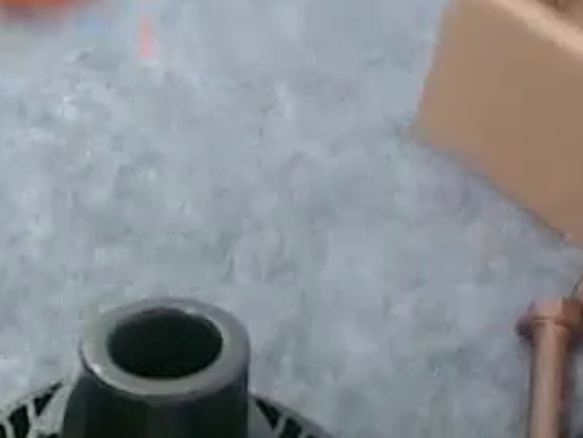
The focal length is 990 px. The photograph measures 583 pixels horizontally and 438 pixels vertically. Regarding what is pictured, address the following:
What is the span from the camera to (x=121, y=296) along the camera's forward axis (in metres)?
0.30

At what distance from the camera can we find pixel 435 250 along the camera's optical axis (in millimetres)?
325

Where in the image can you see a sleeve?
(163,384)

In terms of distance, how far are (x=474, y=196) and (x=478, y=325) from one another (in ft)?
0.17

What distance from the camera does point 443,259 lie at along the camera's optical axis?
32.3 cm

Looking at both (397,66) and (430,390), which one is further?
(397,66)

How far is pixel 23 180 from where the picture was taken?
330 mm

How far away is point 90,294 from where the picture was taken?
0.996ft

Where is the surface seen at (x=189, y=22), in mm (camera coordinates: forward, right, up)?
(384, -40, 76)

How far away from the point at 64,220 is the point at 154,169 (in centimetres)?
3.6

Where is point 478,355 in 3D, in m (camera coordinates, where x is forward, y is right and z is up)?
(0.302, 0.056, -0.041)

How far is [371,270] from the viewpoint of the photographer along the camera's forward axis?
31.8cm

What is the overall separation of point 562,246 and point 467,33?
3.01 inches

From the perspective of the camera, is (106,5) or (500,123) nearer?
(500,123)

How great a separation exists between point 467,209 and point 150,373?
0.724ft

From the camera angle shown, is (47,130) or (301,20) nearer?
(47,130)

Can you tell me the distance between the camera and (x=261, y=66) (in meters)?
0.37

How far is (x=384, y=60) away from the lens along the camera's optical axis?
1.242 feet
